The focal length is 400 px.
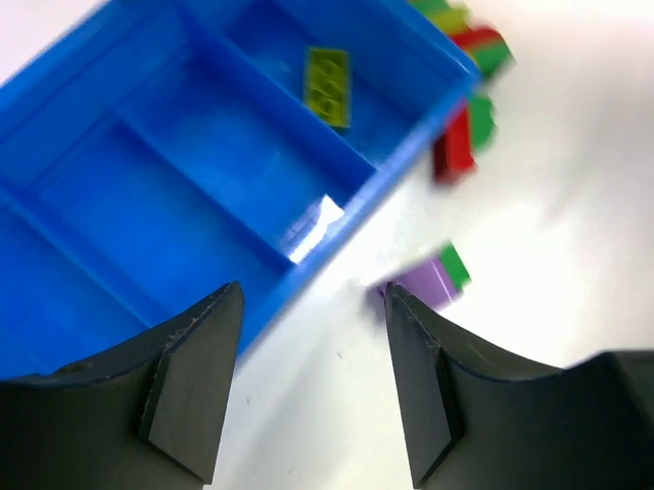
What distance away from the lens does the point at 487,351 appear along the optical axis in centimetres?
8.4

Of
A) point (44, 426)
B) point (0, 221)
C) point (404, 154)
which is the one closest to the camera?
point (44, 426)

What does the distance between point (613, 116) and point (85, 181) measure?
0.447m

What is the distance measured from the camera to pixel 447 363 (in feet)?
0.254

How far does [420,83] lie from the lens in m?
0.292

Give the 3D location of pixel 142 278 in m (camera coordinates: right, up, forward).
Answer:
(-0.137, -0.024, 0.290)

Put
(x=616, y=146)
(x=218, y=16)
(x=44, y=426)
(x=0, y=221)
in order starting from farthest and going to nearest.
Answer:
(x=616, y=146) > (x=218, y=16) > (x=0, y=221) > (x=44, y=426)

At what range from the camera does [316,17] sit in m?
0.310

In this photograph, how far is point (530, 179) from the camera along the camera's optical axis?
0.339 m

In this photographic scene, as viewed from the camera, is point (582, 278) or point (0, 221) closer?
point (0, 221)

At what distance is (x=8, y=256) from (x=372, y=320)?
26.6 cm

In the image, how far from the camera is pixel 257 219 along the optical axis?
1.000 ft

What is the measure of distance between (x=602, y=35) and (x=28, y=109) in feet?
1.538

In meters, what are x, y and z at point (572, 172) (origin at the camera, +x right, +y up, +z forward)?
(0.210, 0.064, 0.344)

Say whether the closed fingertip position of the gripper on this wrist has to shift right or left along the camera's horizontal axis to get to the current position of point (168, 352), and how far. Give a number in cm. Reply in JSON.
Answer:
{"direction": "left", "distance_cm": 2.8}

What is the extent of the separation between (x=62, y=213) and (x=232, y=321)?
0.744 feet

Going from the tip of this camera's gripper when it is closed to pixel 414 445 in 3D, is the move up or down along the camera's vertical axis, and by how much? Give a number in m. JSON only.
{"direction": "down", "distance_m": 0.035}

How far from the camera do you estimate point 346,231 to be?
238 mm

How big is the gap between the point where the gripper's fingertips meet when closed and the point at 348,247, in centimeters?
16.6

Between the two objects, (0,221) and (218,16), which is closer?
(0,221)

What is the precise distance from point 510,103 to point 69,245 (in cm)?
35.9

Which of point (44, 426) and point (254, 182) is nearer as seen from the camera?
point (44, 426)

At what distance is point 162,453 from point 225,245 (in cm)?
22.8

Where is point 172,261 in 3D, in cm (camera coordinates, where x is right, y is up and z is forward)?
(-11.7, -1.2, 29.4)

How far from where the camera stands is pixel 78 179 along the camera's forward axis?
29.4cm

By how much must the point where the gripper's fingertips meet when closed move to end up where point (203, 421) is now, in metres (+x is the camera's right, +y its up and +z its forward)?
(-0.027, -0.029, -0.042)

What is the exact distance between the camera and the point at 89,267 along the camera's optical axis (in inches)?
9.53
